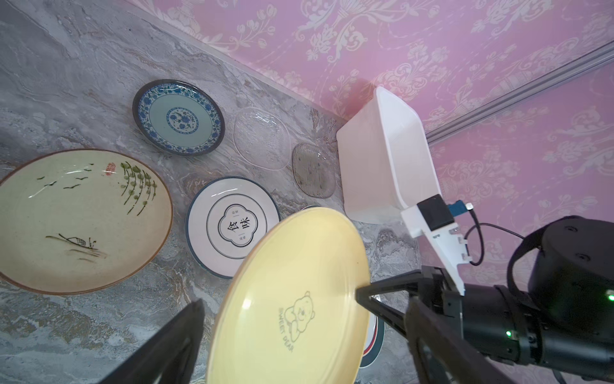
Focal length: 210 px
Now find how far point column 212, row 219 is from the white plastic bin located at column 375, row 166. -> around 14.9 inches
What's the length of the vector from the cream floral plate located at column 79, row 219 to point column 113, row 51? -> around 11.3 inches
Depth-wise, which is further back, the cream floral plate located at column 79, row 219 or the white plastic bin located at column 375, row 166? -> the white plastic bin
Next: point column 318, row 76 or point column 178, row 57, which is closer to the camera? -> point column 178, row 57
